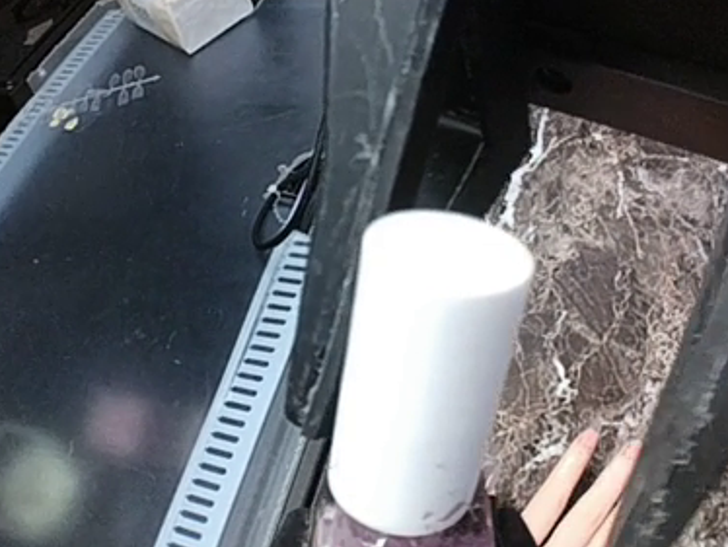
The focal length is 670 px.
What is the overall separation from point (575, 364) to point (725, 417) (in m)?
0.350

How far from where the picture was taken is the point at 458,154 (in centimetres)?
10.4

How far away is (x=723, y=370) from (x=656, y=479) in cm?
1.4

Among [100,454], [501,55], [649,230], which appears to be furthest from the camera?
[649,230]

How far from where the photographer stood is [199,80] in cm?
62.2

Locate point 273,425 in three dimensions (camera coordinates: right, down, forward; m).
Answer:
(-0.056, 0.094, 0.403)

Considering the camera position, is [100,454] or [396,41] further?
[100,454]

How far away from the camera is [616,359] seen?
394 millimetres

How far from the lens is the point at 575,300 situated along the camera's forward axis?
42.3 cm

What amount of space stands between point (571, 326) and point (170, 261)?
29.3 centimetres

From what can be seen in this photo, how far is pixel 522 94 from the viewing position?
0.361 ft

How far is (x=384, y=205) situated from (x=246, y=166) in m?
0.482

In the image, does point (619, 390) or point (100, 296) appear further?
point (100, 296)

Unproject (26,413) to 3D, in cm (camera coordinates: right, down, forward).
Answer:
(-24.1, 10.5, 43.2)

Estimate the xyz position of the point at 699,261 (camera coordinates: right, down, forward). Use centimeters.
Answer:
(23.0, -0.4, 42.0)

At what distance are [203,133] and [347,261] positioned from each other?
53.0 cm

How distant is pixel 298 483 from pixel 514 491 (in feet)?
0.407

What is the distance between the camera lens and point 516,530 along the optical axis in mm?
82

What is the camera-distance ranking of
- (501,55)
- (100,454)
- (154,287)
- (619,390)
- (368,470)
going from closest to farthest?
(368,470)
(501,55)
(619,390)
(100,454)
(154,287)

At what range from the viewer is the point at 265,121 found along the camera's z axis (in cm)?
57.0

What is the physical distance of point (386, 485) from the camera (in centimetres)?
6.5

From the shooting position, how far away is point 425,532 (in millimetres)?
68

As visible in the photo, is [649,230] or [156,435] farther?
[649,230]
